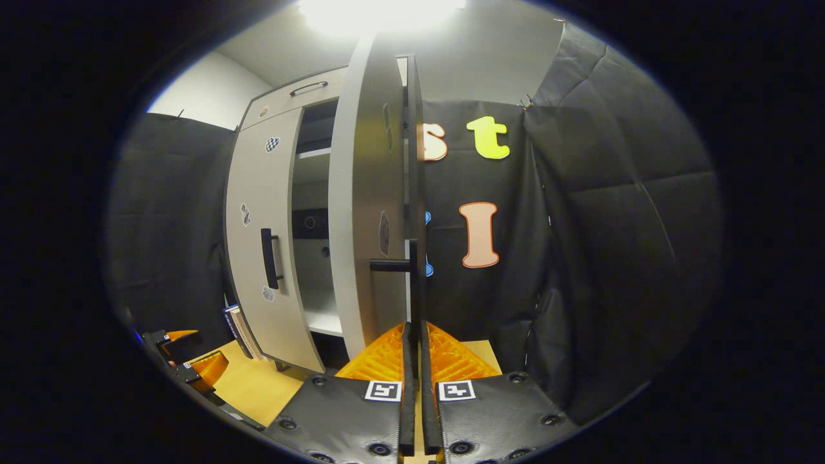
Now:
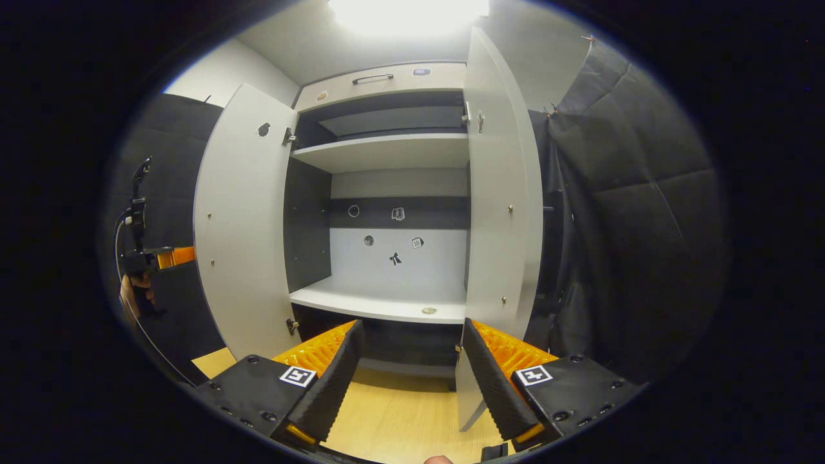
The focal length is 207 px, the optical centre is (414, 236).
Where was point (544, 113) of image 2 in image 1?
[521, 106]
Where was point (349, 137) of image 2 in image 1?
[303, 147]
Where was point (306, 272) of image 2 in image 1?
hidden
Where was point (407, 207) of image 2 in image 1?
hidden
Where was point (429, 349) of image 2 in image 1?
hidden
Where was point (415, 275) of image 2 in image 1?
hidden
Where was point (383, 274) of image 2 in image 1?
hidden
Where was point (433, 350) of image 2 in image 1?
hidden
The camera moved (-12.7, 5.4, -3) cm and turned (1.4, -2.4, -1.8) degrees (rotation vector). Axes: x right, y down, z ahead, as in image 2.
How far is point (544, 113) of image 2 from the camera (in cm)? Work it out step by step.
Match in image 1: (521, 106)
Lens distortion: too large to triangulate
Depth ≈ 82.9 cm
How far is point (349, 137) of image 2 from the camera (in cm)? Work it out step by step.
Match in image 1: (303, 147)
Lens distortion: too large to triangulate
Depth ≈ 68.4 cm
